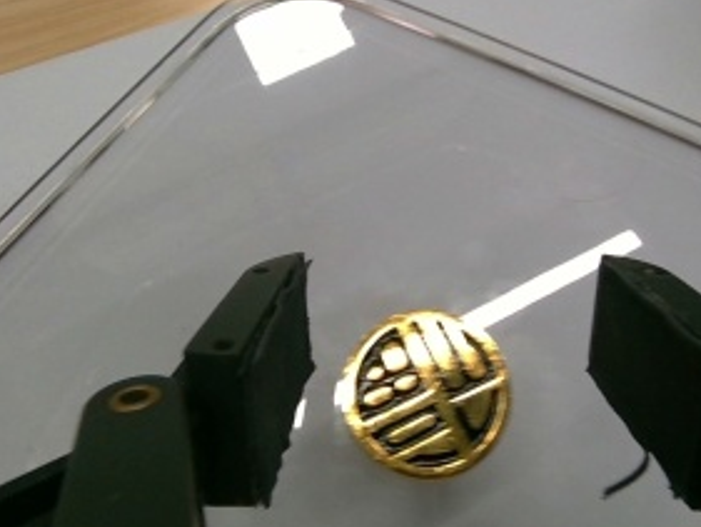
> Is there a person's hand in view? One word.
No
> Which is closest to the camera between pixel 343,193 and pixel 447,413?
Pixel 447,413
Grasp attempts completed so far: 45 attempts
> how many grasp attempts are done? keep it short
45 attempts
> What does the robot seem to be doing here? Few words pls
Picking up a small round object
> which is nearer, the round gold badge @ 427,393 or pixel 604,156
The round gold badge @ 427,393
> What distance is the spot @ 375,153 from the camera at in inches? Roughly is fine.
7 in
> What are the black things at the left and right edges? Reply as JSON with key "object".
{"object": "gripper fingers"}
